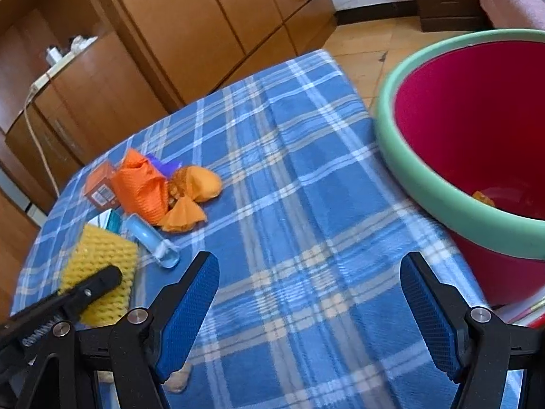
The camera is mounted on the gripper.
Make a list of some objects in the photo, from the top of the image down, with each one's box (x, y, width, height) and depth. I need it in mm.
1. orange cloth: [110, 149, 59, 76]; 234 mm
2. purple plastic bag: [145, 154, 37, 25]; 289 mm
3. orange cardboard box: [84, 160, 36, 52]; 291 mm
4. orange cloth: [158, 166, 64, 67]; 250 mm

